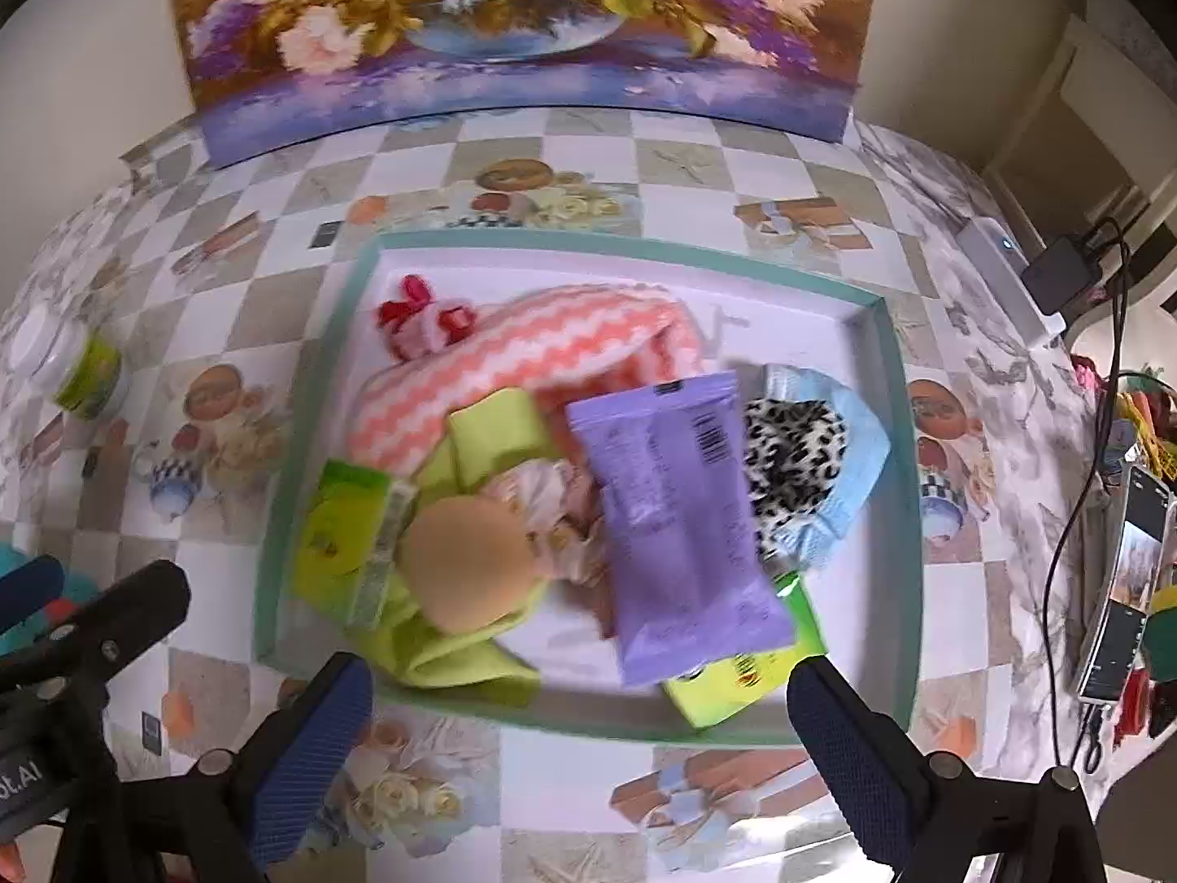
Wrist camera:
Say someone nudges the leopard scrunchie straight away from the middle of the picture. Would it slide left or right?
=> right
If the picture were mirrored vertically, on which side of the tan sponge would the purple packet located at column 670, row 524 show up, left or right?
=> right
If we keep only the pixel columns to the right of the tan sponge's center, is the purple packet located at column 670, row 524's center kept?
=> yes
